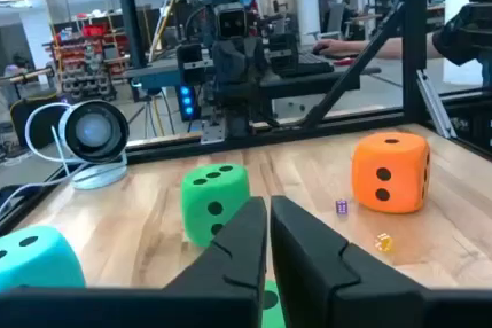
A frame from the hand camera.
(1) left or right of the gripper, the green die at (216,193)?
Solution: I'm going with left.
(2) For a straight-on approach to the teal die at (28,259), what lateral and vertical repositioning does the gripper need first?
Solution: You'd go 19 centimetres left and 15 centimetres down.
(3) Figure out the distance from the fingertips to the orange-red die at (392,153).
Solution: I estimate 36 centimetres.
